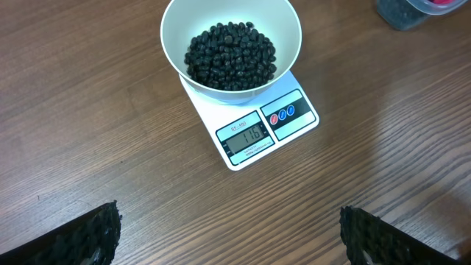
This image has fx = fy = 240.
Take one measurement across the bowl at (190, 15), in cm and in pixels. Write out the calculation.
True size ≈ 15.7 cm
Edge pixels: (164, 52), (299, 52)
Size in pixels = 299 − 164 = 135 px
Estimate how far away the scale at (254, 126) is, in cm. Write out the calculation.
True size ≈ 14.8 cm
Edge pixels: (206, 125), (294, 77)
Size in pixels = √((294 − 206)² + (125 − 77)²) = 100 px
Distance from the camera = focal length × true size ÷ size in pixels = 240 × 14.8 ÷ 100 = 35.5 cm
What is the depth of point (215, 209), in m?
0.322
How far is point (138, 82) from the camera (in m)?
0.367
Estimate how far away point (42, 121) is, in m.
0.342
